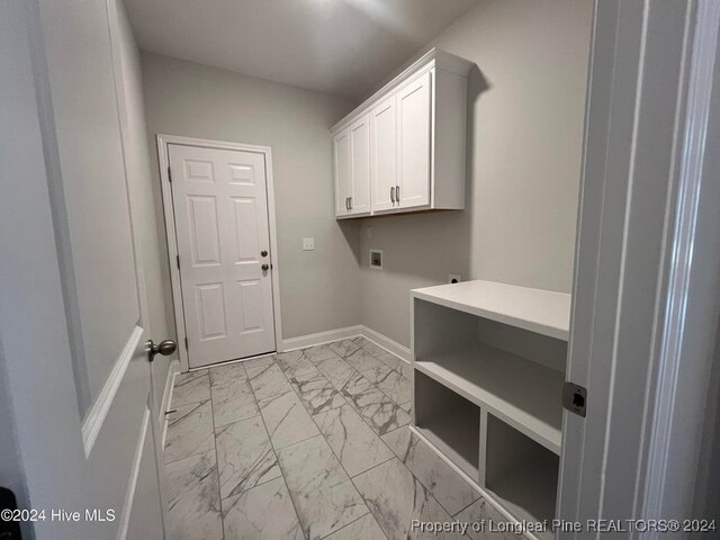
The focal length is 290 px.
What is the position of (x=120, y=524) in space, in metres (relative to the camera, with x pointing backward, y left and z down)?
(-0.48, 0.40, 0.42)

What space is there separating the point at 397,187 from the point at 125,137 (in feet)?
5.45

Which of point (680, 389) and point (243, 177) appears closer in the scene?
point (680, 389)

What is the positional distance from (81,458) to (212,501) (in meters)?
1.37

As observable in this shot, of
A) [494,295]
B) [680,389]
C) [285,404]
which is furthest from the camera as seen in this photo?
[285,404]

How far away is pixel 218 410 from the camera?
204 centimetres

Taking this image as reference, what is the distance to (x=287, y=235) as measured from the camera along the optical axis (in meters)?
2.96

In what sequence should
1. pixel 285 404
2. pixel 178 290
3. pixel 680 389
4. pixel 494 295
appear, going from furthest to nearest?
pixel 178 290
pixel 285 404
pixel 494 295
pixel 680 389

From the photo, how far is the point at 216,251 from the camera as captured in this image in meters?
2.65

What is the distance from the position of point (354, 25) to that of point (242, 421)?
2.84 meters

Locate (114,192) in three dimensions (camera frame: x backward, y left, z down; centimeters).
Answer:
(-63, 54, -17)

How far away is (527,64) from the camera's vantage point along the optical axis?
158cm

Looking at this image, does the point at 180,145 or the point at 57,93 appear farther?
the point at 180,145

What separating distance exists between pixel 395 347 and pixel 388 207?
139 cm

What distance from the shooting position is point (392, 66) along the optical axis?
8.42 ft

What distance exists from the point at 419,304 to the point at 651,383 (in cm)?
123

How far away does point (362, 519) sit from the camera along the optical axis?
4.06 ft

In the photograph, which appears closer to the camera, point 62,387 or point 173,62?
point 62,387

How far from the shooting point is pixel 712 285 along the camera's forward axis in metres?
0.50

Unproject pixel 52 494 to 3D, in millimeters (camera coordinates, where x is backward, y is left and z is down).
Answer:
(-268, 288, 210)

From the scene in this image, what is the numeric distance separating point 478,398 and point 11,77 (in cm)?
157

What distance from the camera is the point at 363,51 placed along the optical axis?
7.64 feet

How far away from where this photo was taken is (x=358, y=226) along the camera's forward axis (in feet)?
10.8
